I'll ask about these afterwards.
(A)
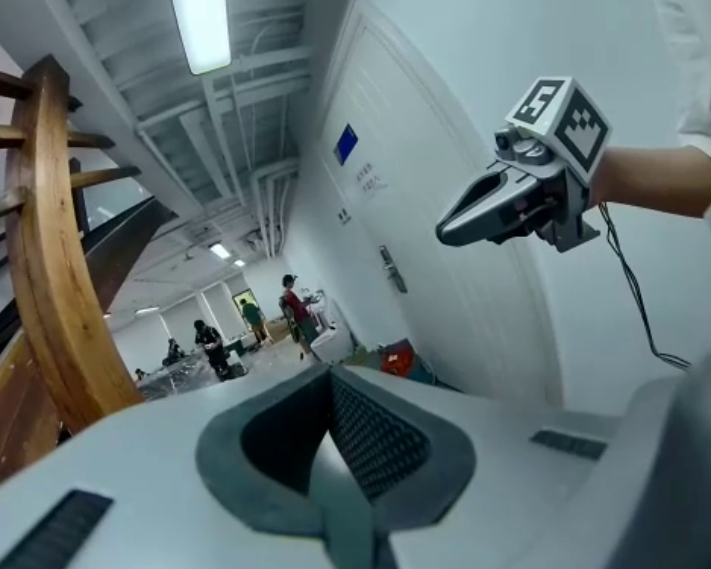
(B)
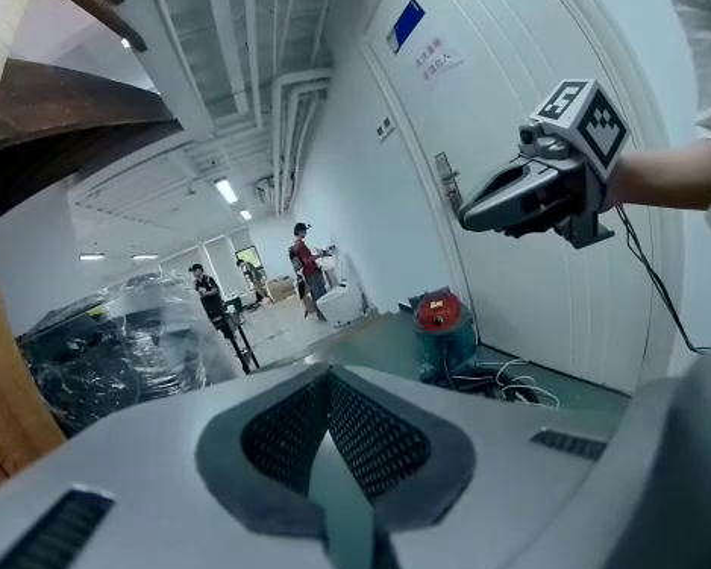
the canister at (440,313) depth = 1.18 metres.
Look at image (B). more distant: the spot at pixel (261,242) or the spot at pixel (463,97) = The spot at pixel (261,242).
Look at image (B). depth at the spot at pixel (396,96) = 1.04 metres.
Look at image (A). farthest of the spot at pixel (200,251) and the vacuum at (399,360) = The spot at pixel (200,251).
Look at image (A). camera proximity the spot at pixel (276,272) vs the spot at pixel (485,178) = The spot at pixel (485,178).
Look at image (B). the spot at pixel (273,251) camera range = 4.31 metres.
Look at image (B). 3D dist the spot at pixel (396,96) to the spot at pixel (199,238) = 4.61 metres.
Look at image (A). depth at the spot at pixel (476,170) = 0.68 metres.
